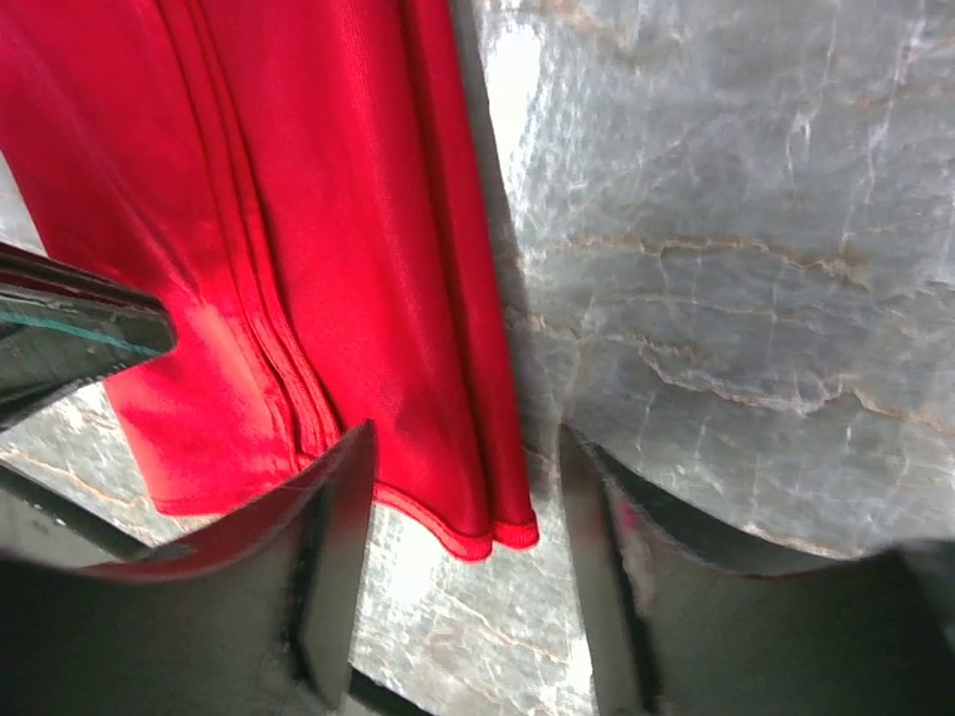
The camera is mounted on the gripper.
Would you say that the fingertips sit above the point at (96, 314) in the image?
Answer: no
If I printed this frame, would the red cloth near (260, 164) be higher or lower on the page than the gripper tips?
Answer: higher
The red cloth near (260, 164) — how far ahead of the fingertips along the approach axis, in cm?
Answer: 6 cm
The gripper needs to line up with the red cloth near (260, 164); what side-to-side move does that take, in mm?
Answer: left by 53 mm
